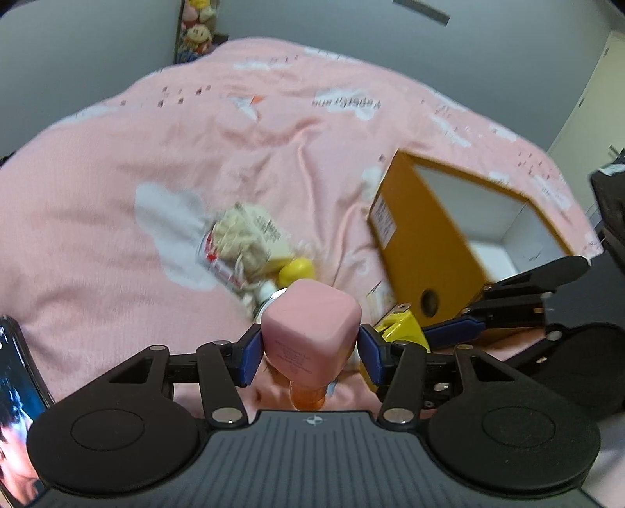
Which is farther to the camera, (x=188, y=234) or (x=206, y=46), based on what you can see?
(x=206, y=46)

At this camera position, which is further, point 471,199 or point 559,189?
point 559,189

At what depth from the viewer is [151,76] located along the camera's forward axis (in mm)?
524

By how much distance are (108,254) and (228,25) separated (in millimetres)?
2284

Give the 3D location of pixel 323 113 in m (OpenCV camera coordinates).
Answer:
(0.020, -0.333, 0.606)

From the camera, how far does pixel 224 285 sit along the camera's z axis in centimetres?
24.9

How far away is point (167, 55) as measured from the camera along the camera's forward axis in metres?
1.475

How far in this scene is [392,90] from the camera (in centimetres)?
69.1

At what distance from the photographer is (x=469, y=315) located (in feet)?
0.581

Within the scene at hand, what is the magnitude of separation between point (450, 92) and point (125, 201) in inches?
94.26

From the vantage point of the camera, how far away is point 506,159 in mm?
898

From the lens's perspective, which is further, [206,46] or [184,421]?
[206,46]

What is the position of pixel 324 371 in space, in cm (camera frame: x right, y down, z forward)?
(0.5, 5.0, 12.6)

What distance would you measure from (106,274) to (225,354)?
3.93 inches

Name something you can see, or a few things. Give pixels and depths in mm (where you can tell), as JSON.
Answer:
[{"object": "pink cube-shaped cap", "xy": [310, 324], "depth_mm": 126}, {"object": "phone", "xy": [15, 410]}, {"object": "open orange box", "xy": [429, 242], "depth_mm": 269}, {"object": "pink blanket", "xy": [116, 218], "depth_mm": 168}]

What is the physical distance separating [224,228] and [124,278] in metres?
0.114

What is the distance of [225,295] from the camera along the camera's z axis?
0.761ft

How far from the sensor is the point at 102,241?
15.0 centimetres
